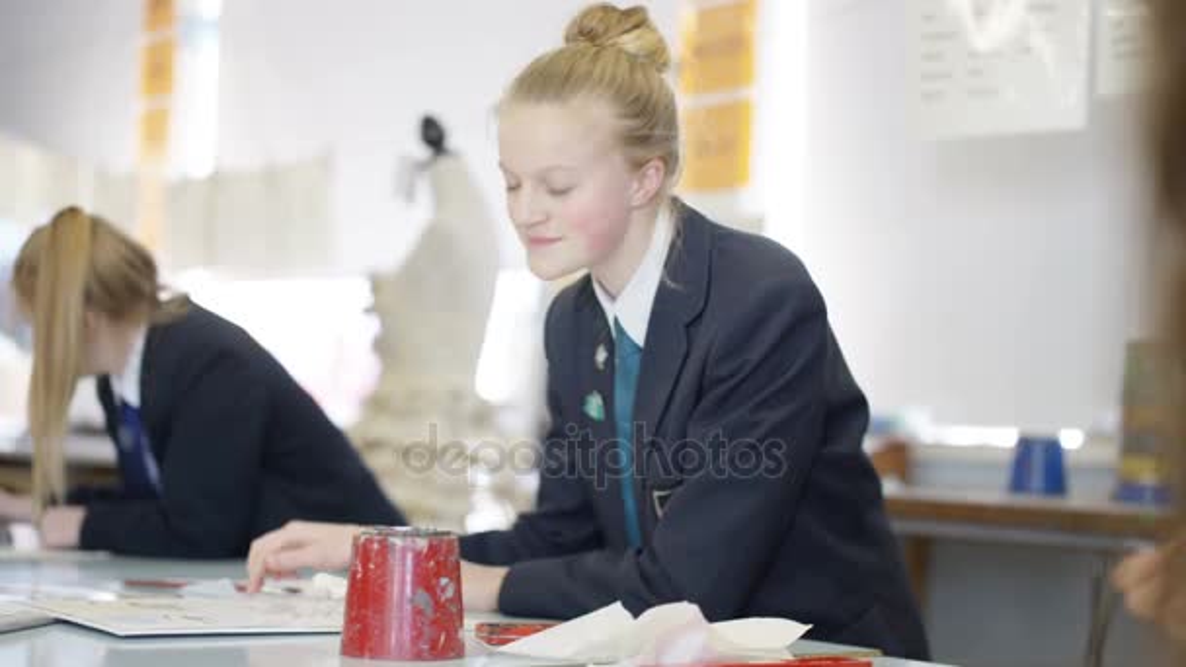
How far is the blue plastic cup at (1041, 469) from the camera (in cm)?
299.2
